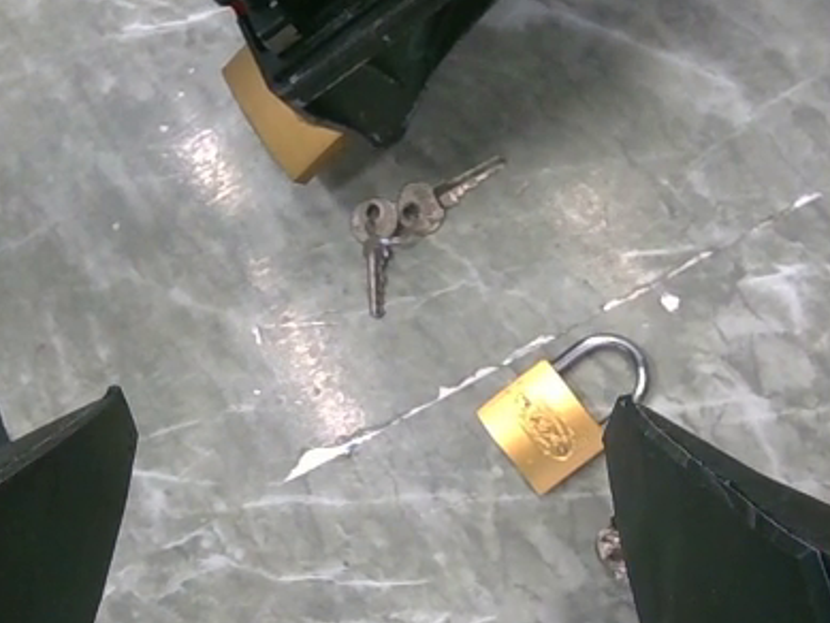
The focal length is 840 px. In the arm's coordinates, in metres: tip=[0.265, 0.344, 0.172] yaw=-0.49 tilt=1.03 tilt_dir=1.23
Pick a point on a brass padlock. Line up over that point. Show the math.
Brass padlock: at (538, 423)
Where the gripper would land: (483, 427)
Gap right in the picture ~ 0.019 m
Gap up in the picture ~ 0.001 m
Picture right, in the arm's axes = (cos(yaw), sin(yaw)) = (cos(-0.49), sin(-0.49)) = (0.882, -0.471)
Picture up, in the arm's axes = (-sin(yaw), cos(yaw)) = (0.471, 0.882)
Move = gap right * picture right + gap up * picture up = 0.019 * (0.882, -0.471) + 0.001 * (0.471, 0.882) = (0.017, -0.008) m
Target = tip + move = (0.265, 0.344) + (0.017, -0.008) = (0.282, 0.336) m
Distance to move = sqrt(0.017**2 + (-0.008)**2) = 0.019 m
Lined up before moving (within 0.02 m)? 0.019 < 0.02, so yes
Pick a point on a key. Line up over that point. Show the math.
Key: at (425, 203)
Where the gripper would land: (483, 427)
Gap right in the picture ~ -0.022 m
Gap up in the picture ~ 0.081 m
Picture right, in the arm's axes = (cos(yaw), sin(yaw)) = (cos(-0.49), sin(-0.49)) = (0.882, -0.471)
Picture up, in the arm's axes = (-sin(yaw), cos(yaw)) = (0.471, 0.882)
Move = gap right * picture right + gap up * picture up = -0.022 * (0.882, -0.471) + 0.081 * (0.471, 0.882) = (0.019, 0.082) m
Target = tip + move = (0.265, 0.344) + (0.019, 0.082) = (0.284, 0.426) m
Distance to move = sqrt(0.019**2 + 0.082**2) = 0.084 m
Lined up before moving (within 0.02 m)? 0.084 >= 0.02, so no
